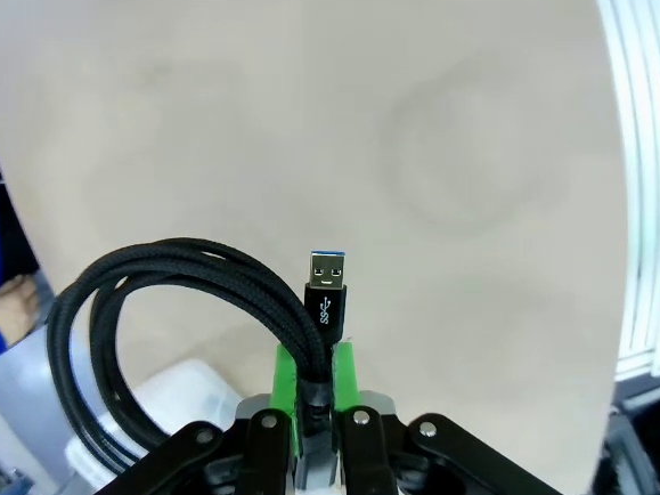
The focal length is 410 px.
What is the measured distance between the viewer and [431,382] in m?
0.385

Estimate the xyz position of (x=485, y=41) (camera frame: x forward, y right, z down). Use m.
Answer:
(0.260, 0.113, -0.150)

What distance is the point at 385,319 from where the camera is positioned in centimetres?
36.3

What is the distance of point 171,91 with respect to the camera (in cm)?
30.6

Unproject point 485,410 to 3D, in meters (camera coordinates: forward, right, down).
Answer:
(0.391, 0.164, 0.169)

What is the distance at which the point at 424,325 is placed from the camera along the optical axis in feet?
1.180

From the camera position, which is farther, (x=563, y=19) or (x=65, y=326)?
(x=563, y=19)

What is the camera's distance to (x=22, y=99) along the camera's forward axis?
1.054ft

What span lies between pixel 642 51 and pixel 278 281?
19.84 inches

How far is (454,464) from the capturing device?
0.087m

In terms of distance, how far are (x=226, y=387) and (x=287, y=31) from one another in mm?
340

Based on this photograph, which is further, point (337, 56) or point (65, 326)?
point (337, 56)

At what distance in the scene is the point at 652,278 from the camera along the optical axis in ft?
1.485

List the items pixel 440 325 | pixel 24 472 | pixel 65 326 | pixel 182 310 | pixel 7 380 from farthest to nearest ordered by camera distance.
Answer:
1. pixel 24 472
2. pixel 7 380
3. pixel 182 310
4. pixel 440 325
5. pixel 65 326

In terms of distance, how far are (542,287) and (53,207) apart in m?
0.484

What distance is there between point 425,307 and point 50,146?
39.4 cm

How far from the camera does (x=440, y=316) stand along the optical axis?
13.93 inches

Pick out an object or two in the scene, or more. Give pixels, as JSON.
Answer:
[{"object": "coiled black USB cable", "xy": [169, 258]}]
